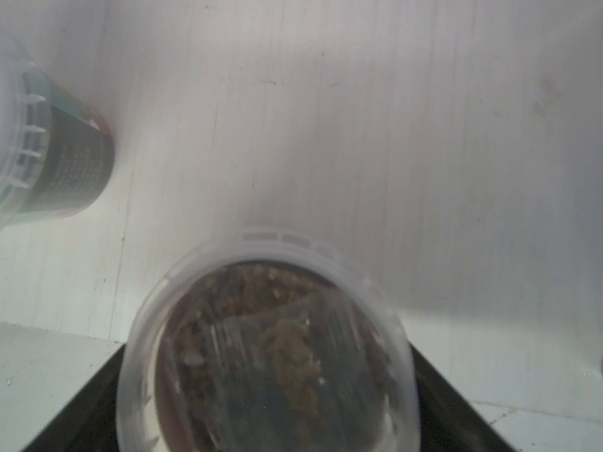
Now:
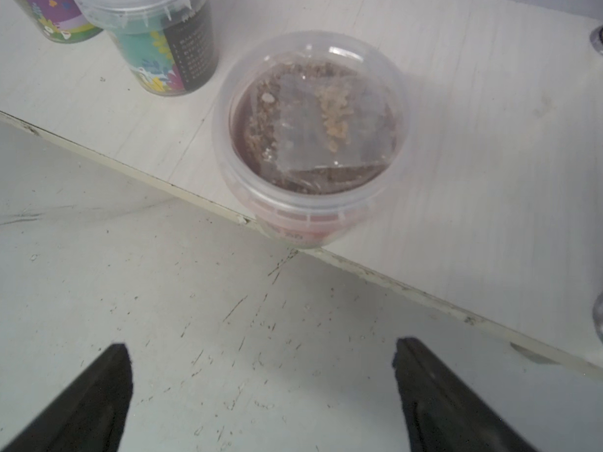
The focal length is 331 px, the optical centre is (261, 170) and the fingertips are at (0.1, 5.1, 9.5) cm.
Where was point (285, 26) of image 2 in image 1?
[187, 52]
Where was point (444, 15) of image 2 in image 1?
out of view
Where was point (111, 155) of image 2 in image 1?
[28, 323]
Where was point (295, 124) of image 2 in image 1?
[242, 408]
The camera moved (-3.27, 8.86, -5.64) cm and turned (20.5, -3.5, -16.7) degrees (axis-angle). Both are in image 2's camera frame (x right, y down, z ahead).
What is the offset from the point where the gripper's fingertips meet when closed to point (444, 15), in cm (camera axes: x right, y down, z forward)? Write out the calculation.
Same point in image 1: out of view, so can't triangulate
Estimated depth ≈ 21.9 cm
Right of the camera ≈ 12.1 cm
Down from the camera ≈ -9.6 cm
Offset = (right, down, depth) - fingertips = (12.1, -9.6, 21.9) - (0.1, 5.1, 9.5) = (12.0, -14.7, 12.4) cm
If I closed now, would that point be between the fingertips? no
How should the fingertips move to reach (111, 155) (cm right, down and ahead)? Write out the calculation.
Same point in image 1: (28, 323)
Lens distortion: small
Corrected for the turn = (28, 323) rotated by (-20.5, 3.5, 16.7) degrees = (-48, 393)
Disparity in y = 393 - 155 = 238 px
Pixels from centre = 393 - 170 = 223 px
Depth = (focal length × move down - pixels from centre × move ahead) / disparity = (331 × 8.86 - 223 × (-5.64)) / 238 = (2932.66 - (-1257.72)) / 238 = 4190.38 / 238 = 17.6 cm
Right of the camera = (x - centre x) × depth / focal length = (111 - 261) × 17.6 / 331 = -8.0 cm
Down from the camera = (y - centre y) × depth / focal length = (155 - 170) × 17.6 / 331 = -0.8 cm
Offset = (right, down, depth) - fingertips = (-8.0, -0.8, 17.6) - (0.1, 5.1, 9.5) = (-8.1, -5.9, 8.1) cm
If I closed now, would that point be between the fingertips? no
